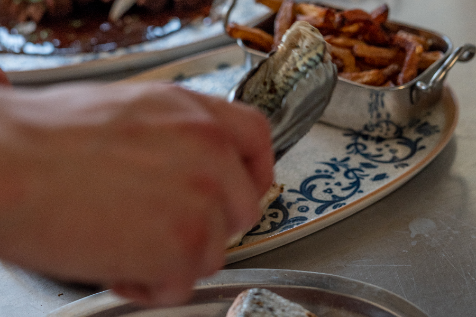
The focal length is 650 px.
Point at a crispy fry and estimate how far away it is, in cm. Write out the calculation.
Pixel: (372, 75)
Edges: (340, 76), (397, 72)
Apparent size = sqrt((397 - 340)^2 + (76 - 72)^2) = 57 px
Actual size ≈ 4.8 cm
Depth = focal length * actual size / apparent size = 650 * 4.8 / 57 = 54.7 cm
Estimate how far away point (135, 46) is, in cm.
75.0
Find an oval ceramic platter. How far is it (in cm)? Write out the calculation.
Pixel: (323, 156)
Edges: (130, 79), (411, 177)
Apparent size = sqrt((411 - 130)^2 + (177 - 79)^2) = 298 px
Actual size ≈ 23.8 cm
Depth = focal length * actual size / apparent size = 650 * 23.8 / 298 = 51.9 cm
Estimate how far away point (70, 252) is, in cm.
26.1
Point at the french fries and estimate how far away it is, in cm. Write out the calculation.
Pixel: (252, 36)
Edges: (226, 26), (272, 45)
Apparent size = sqrt((272 - 226)^2 + (45 - 26)^2) = 50 px
Actual size ≈ 4.4 cm
Depth = focal length * actual size / apparent size = 650 * 4.4 / 50 = 57.2 cm
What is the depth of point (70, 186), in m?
0.258
